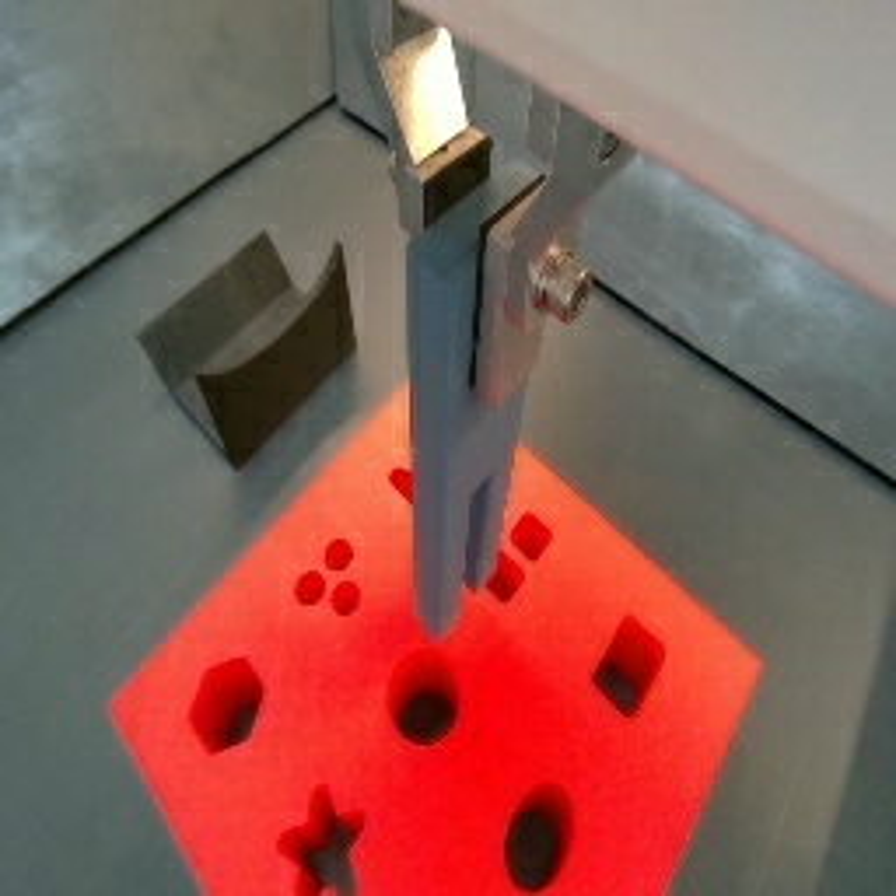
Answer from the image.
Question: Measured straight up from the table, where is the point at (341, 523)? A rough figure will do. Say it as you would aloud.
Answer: Five centimetres

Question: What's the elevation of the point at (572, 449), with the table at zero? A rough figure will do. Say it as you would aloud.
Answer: Zero centimetres

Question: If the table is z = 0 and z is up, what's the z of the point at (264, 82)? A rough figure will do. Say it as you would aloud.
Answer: Three centimetres

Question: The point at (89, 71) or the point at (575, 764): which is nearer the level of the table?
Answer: The point at (575, 764)

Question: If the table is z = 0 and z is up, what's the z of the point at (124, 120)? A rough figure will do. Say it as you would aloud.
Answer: Six centimetres

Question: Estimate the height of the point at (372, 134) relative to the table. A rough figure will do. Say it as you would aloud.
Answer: Zero centimetres

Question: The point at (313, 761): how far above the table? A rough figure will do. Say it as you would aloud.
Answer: Five centimetres

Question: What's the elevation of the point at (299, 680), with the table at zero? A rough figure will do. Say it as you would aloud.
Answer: Five centimetres

